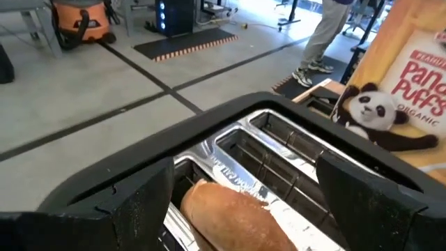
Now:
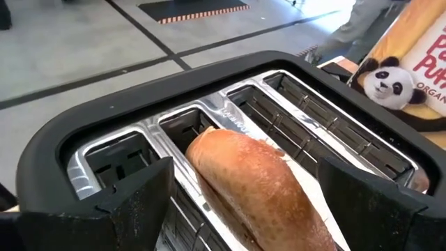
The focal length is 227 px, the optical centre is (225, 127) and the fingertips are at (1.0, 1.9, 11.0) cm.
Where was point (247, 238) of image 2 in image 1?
out of view
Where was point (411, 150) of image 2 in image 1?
[397, 177]
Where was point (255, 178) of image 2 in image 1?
[242, 232]
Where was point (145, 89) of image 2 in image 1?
[140, 147]
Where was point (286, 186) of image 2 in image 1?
[271, 237]
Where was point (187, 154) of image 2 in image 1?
[181, 206]
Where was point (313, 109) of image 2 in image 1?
[301, 144]
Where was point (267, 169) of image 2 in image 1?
[253, 222]
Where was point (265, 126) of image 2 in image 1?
[258, 164]
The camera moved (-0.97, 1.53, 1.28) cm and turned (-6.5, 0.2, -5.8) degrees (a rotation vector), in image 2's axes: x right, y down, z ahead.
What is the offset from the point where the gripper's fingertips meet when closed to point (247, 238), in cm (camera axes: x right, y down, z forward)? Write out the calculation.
In image 1: out of view, so can't triangulate
Depth ~ 10.8 cm
Right of the camera = (x - centre x) * depth / focal length = (247 - 225) * 10.8 / 227 = 1.0 cm
Down from the camera = (y - centre y) * depth / focal length = (238 - 127) * 10.8 / 227 = 5.3 cm
Offset = (right, down, depth) - fingertips = (1.0, 5.3, 10.8) - (1.0, 1.9, 11.0) = (0.0, 3.4, -0.2) cm
Between the fingers? no
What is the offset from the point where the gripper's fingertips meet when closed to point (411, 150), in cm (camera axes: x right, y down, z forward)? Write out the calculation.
In image 1: (397, 177)
Lens distortion: small
Without the rotation = (397, 177) rotated by (6.5, -0.2, 5.8) degrees = (387, 167)
Parallax in x = 387 - 411 = -24 px
Pixels from centre = 387 - 225 = 162 px
Depth = (focal length * move right - pixels from centre * move ahead) / parallax = (227 * (-0.97) - 162 * 1.28) / (-24) = (-220.19 - 207.36) / (-24) = -427.55 / (-24) = 17.8 cm
Right of the camera ~ 14.9 cm
Down from the camera ~ 1.8 cm
Offset = (right, down, depth) - fingertips = (14.9, 1.8, 17.8) - (1.0, 1.9, 11.0) = (13.9, -0.1, 6.8) cm
Between the fingers? no
